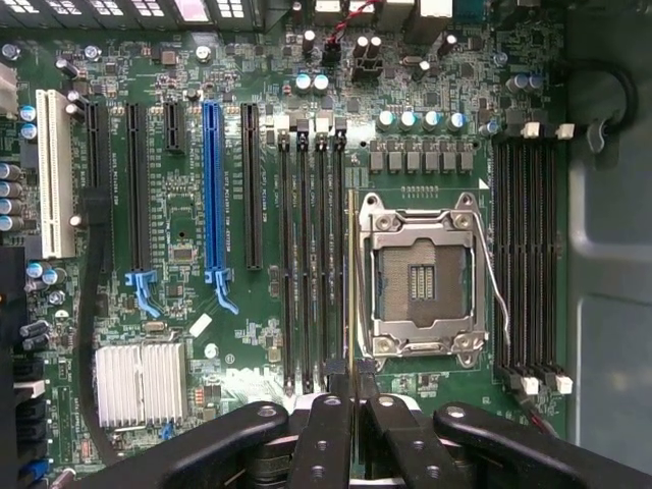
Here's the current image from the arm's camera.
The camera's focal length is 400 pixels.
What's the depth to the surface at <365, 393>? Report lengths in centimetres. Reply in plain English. I'd say 12.5 cm.
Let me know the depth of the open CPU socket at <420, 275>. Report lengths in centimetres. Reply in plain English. Close to 23.2 cm.
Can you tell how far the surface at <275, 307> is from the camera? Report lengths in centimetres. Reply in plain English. 22.8 cm, roughly.
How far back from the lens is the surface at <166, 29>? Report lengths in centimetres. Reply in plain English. Estimated at 21.8 cm.
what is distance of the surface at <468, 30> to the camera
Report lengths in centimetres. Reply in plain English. Its depth is about 23.2 cm.
